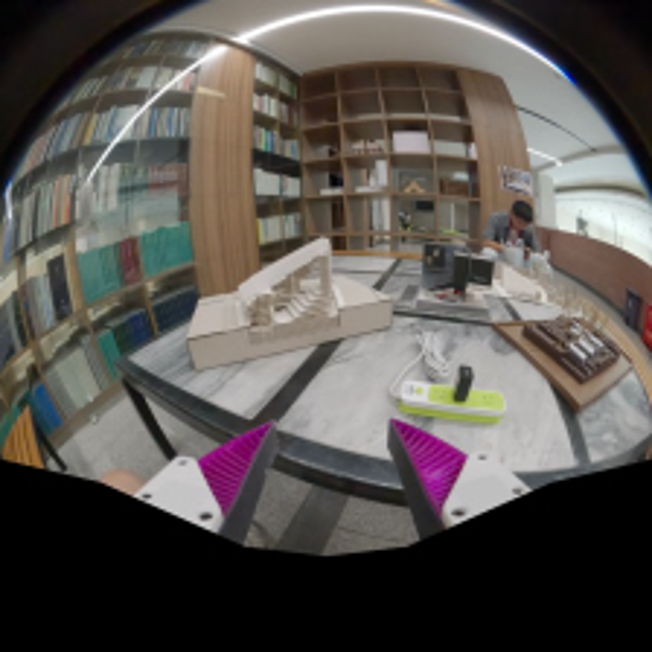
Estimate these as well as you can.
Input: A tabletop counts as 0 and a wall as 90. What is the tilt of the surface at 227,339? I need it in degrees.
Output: 84°
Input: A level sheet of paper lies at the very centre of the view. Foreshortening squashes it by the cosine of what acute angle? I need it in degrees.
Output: 66°
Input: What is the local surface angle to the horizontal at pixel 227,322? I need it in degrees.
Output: 1°
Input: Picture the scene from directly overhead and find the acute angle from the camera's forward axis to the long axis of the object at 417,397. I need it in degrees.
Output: 66°
